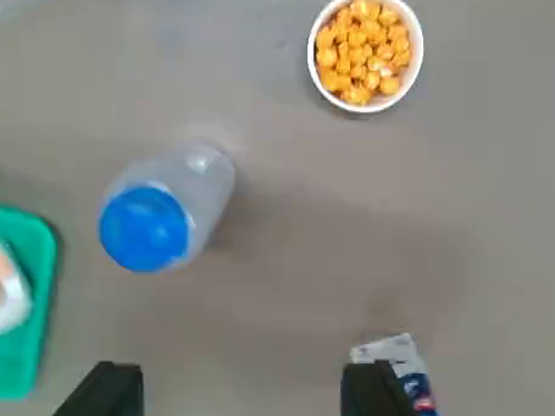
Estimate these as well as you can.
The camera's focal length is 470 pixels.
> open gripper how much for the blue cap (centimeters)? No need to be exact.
6 centimeters
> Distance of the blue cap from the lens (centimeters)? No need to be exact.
33 centimeters
